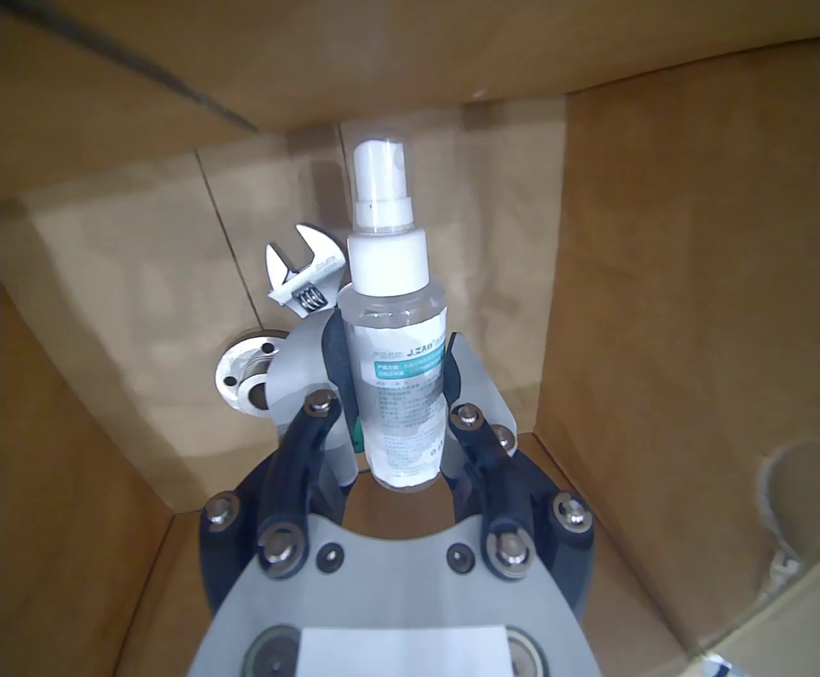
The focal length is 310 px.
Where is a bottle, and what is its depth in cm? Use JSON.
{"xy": [394, 311], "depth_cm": 10.2}
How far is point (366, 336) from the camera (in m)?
0.105
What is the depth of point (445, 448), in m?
0.093
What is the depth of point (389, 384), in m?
0.112
